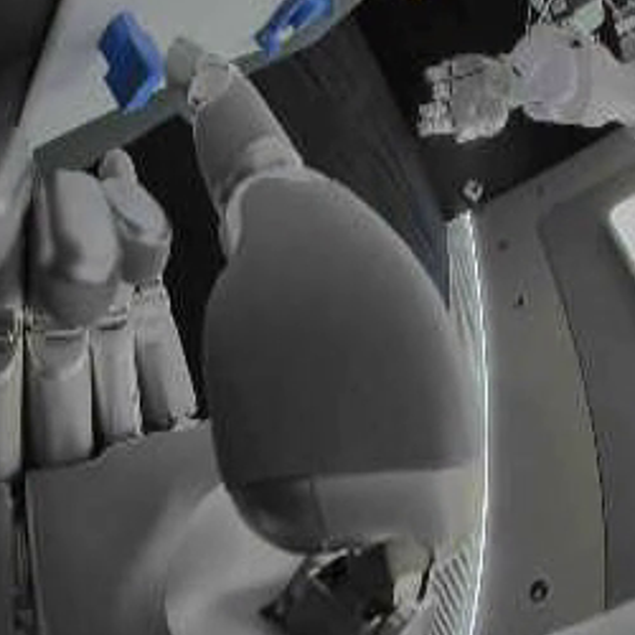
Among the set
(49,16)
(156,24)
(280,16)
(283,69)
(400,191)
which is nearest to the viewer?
(49,16)

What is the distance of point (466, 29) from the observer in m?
2.204

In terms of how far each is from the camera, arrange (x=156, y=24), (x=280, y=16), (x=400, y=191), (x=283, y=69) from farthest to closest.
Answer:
(x=400, y=191), (x=283, y=69), (x=280, y=16), (x=156, y=24)

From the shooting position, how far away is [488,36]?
7.207 ft

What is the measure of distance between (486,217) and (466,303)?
77.9 cm

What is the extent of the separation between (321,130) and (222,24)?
4.253 ft

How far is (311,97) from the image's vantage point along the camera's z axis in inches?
53.60

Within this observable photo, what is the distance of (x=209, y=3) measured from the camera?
136 mm

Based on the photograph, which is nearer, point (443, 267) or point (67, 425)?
point (67, 425)

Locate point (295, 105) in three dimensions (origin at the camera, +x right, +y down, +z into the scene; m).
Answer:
(-0.057, -0.658, 1.247)

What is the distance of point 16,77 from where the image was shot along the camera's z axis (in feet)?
0.241

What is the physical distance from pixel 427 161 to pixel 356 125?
4.569 feet

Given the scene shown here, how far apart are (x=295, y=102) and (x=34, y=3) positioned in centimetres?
133.7

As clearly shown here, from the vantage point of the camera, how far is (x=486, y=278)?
8.173 feet

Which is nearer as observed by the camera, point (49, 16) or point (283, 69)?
point (49, 16)

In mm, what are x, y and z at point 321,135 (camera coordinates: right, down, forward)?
(38, -595, 1362)

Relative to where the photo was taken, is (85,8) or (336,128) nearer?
(85,8)

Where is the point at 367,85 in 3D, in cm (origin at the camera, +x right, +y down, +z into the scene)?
(38.3, -116.1, 204.0)

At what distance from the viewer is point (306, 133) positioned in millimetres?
1268

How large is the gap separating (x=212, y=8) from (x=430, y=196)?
285.7 centimetres

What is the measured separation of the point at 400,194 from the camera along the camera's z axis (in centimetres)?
207.9

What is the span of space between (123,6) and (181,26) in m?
0.059

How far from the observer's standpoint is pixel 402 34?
233.7 cm
